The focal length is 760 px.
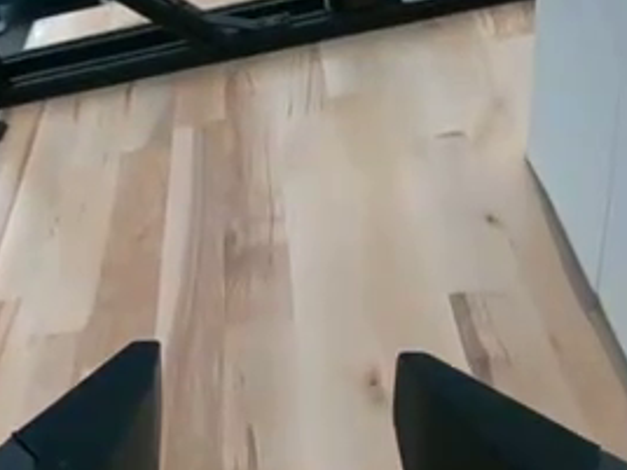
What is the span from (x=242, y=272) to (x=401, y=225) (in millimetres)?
109

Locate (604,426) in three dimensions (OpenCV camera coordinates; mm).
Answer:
(138, 93, 383)

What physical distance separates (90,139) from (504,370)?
16.08 inches

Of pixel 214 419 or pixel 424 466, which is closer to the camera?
pixel 424 466

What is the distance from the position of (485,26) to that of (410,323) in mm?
339

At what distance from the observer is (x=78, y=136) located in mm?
655

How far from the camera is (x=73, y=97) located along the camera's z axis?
709 millimetres

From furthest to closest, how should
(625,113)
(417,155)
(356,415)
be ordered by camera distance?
(417,155) → (356,415) → (625,113)

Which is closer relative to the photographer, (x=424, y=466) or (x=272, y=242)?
(x=424, y=466)

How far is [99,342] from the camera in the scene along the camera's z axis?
1.538 feet

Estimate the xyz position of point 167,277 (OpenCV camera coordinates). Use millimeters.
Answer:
(-100, 29, 504)

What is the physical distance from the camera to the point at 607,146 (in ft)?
1.236

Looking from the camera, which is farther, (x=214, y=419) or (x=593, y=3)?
(x=214, y=419)

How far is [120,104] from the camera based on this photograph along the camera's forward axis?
0.684 meters

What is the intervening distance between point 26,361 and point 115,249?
0.350ft

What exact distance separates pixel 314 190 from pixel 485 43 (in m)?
0.220

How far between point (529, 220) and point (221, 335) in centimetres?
20.6

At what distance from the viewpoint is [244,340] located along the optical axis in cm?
45.3

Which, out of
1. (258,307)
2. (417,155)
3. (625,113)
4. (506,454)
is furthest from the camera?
(417,155)

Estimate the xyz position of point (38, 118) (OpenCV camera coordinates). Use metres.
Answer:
(-0.261, -0.111, 0.692)

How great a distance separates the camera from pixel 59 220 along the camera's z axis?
0.569 metres

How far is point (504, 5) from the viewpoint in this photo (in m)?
0.699

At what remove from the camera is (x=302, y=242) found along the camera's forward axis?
1.675ft
